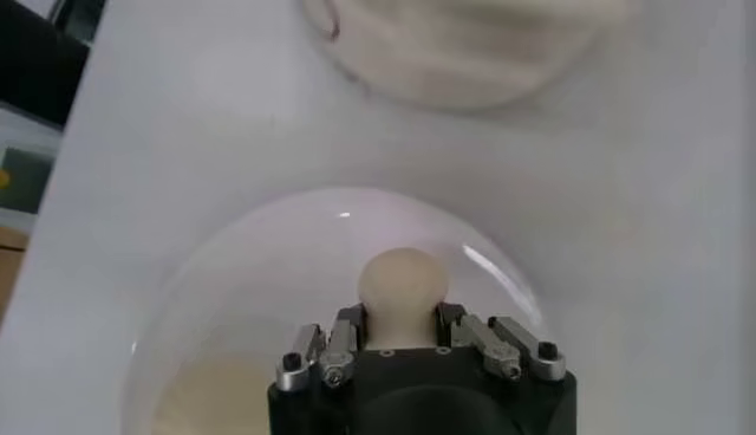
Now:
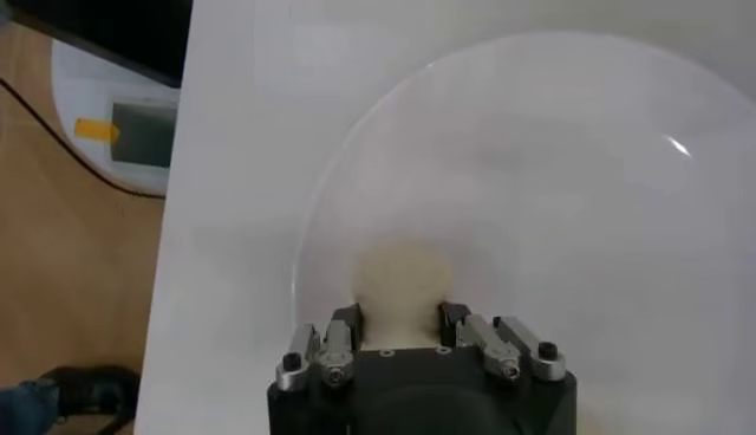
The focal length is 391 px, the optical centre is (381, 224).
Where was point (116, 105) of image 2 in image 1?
[9, 150]
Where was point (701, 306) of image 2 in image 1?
hidden
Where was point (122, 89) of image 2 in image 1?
[18, 137]
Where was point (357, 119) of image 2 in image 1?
[205, 235]
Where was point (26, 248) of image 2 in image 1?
out of view
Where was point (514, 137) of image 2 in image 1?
[333, 261]
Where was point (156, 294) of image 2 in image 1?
out of view
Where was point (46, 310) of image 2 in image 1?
out of view
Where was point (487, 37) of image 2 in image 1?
[322, 175]
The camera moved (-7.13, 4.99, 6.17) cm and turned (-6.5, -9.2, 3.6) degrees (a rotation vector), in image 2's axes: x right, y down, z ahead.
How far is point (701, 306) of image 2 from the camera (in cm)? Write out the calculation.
Match in image 1: hidden, so can't triangulate
Depth ≈ 24.1 cm
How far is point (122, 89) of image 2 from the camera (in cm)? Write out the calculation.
Match in image 1: (18, 137)
Lens distortion: small
Without the rotation = (18, 137) rotated by (6.5, 9.2, -3.6) degrees = (108, 122)
Parallax in y = 122 - 89 = 33 px
Pixels from centre = 122 - 224 = -102 px
Depth = (focal length × move down - pixels from centre × move ahead) / parallax = (391 × 4.99 - (-102) × 6.17) / 33 = (1951.09 - (-629.34)) / 33 = 2580.43 / 33 = 78.2 cm
